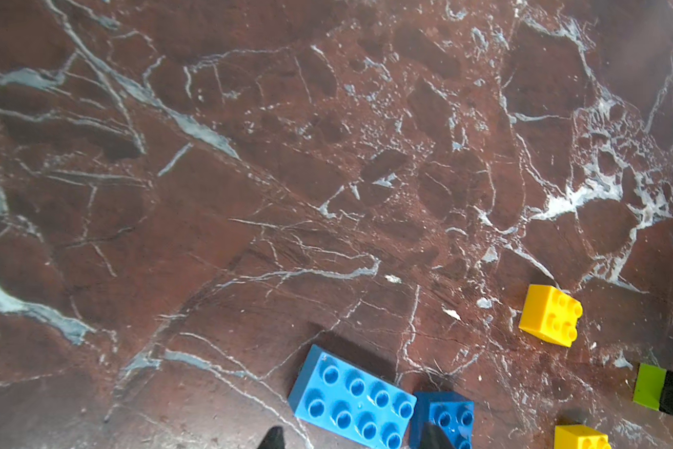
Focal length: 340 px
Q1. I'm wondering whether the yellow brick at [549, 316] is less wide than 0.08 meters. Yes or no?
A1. Yes.

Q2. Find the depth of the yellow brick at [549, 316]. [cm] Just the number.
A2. 23.6

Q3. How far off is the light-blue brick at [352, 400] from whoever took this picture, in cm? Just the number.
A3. 18.0

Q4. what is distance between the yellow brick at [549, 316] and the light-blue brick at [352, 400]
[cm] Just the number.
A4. 14.9

